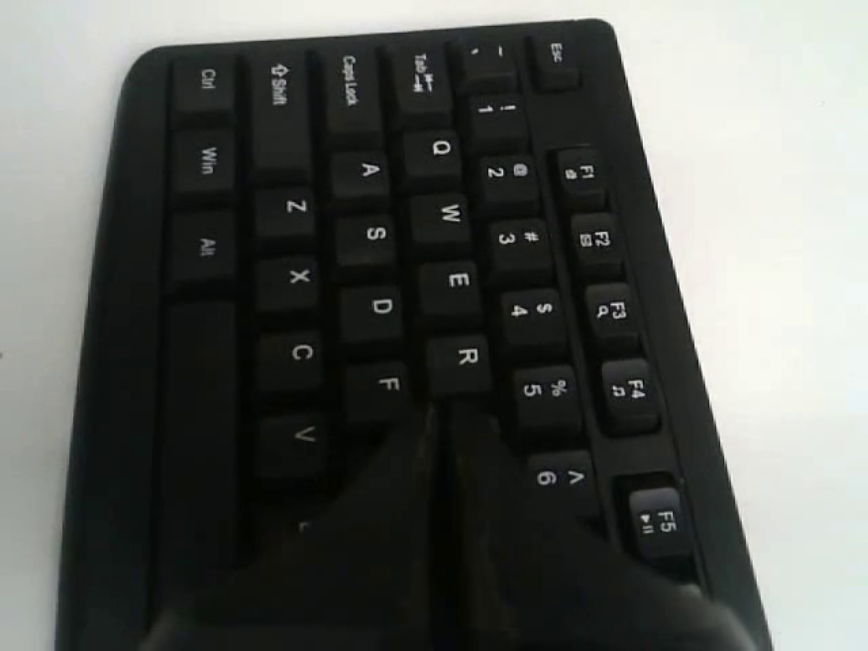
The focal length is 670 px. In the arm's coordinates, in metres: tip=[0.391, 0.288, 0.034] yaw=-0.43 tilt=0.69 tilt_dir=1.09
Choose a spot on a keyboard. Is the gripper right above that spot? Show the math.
Keyboard: at (292, 204)
Going straight down, the gripper lands at: (433, 491)
Error right in the picture ≈ -0.036 m
Error up in the picture ≈ 0.068 m
Picture right, in the arm's axes = (cos(yaw), sin(yaw)) = (cos(-0.43), sin(-0.43)) = (0.909, -0.417)
Picture up, in the arm's axes = (-sin(yaw), cos(yaw)) = (0.417, 0.909)
Move = error right * picture right + error up * picture up = -0.036 * (0.909, -0.417) + 0.068 * (0.417, 0.909) = (-0.004, 0.077) m
Target = tip + move = (0.391, 0.288) + (-0.004, 0.077) = (0.387, 0.365) m
Distance to move = sqrt((-0.004)^2 + 0.077^2) = 0.077 m
Lined up (within 0.02 m)? 0.077 >= 0.02, so no
